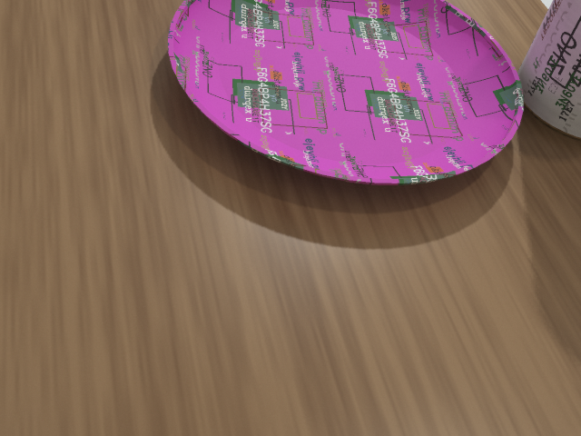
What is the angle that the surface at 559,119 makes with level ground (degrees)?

90 degrees

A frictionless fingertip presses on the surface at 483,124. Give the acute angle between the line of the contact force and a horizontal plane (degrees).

65 degrees

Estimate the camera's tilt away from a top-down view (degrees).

43 degrees

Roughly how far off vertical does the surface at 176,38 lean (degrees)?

42 degrees

